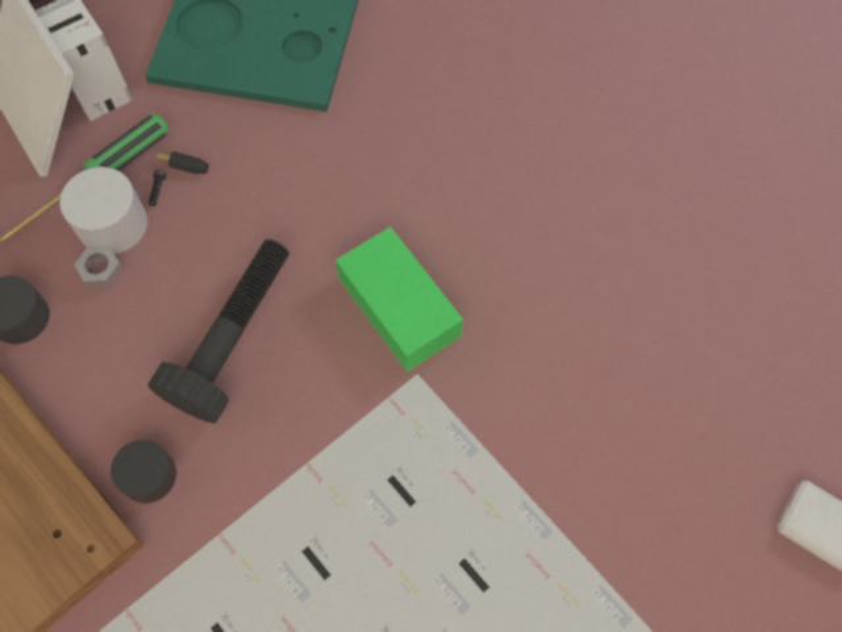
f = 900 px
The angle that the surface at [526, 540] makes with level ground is 0°.
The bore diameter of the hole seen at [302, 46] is 1.2in.
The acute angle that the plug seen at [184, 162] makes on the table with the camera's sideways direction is 17°.
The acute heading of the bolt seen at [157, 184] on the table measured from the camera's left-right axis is 84°.
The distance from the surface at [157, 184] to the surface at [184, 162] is 1.0in.
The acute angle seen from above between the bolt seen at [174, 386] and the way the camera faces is 25°.
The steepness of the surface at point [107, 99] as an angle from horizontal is 90°.
